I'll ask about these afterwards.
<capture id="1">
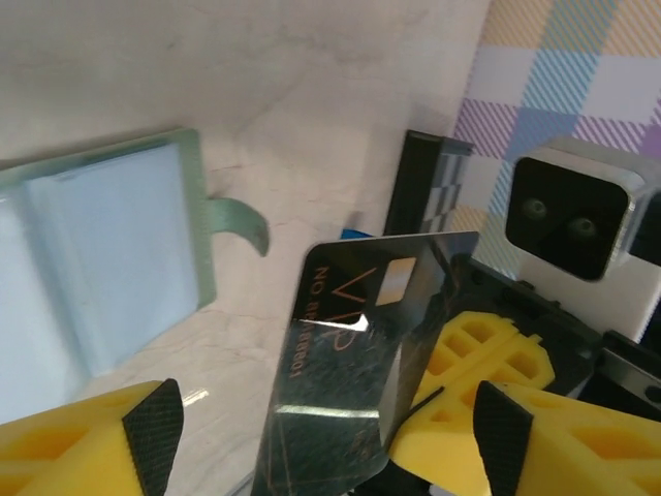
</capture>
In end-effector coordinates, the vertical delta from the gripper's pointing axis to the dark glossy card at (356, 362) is 6 millimeters up.
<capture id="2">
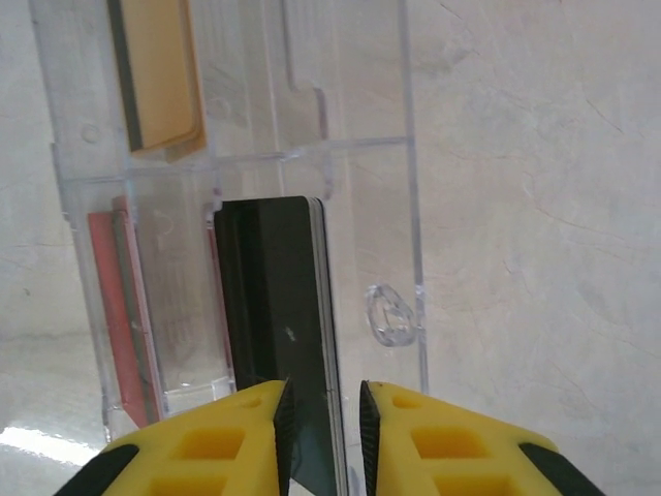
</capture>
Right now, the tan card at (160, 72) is 101 millimeters from the gripper tips.
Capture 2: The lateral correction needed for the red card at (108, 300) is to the left.
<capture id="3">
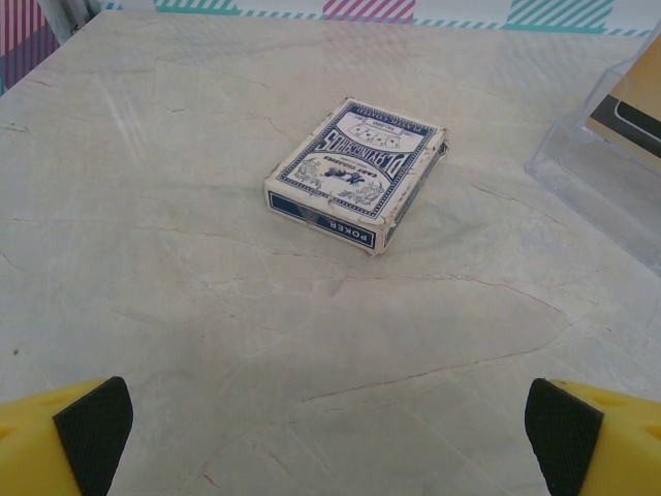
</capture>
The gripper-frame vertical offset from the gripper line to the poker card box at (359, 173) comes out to 17 millimeters up.
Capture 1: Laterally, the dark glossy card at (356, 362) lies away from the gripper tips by 7 millimeters to the right.
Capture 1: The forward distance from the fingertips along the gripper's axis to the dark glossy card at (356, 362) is 7 millimeters.
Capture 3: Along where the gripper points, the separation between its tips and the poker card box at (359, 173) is 133 millimeters.
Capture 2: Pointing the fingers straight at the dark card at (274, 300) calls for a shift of 14 millimeters to the left and 13 millimeters up.
